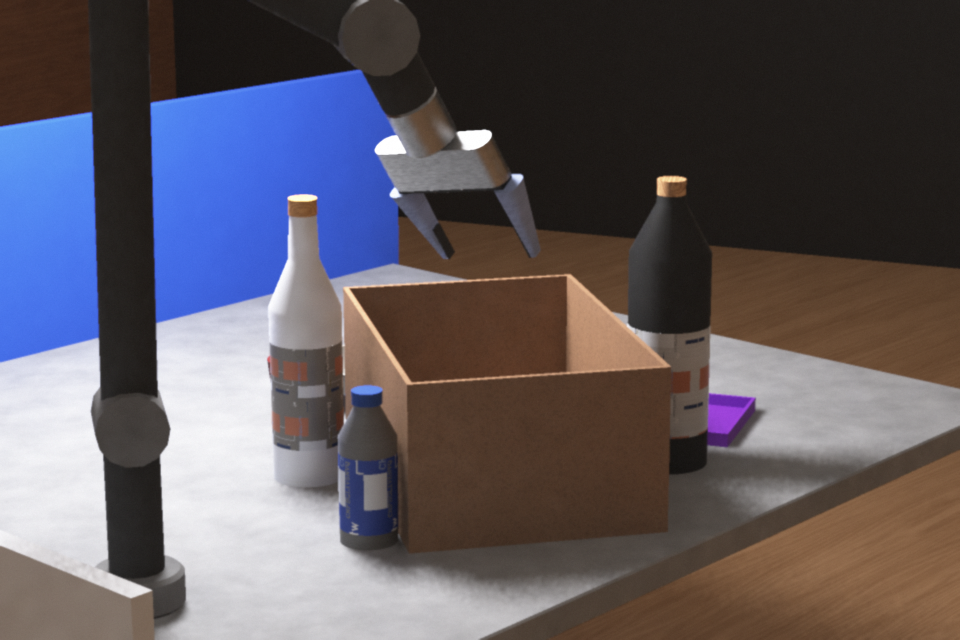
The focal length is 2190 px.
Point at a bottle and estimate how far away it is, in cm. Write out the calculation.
Location: (305, 359)
Edges: (302, 195), (309, 486)
Span in the image = √((309 - 302)² + (486 - 195)²) = 291 px
Real span ≈ 30.6 cm
Depth = focal length · real span / span in the image = 2190 · 30.6 / 291 = 230.3 cm
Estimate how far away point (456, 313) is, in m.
2.450
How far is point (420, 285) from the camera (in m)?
2.432
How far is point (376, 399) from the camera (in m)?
2.092
